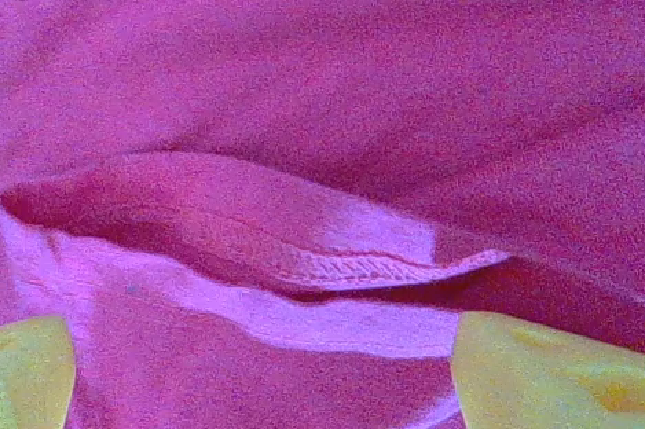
[INFO] fingertip-to-stitched hem near (x=341, y=261) distance (centimetres): 2.5
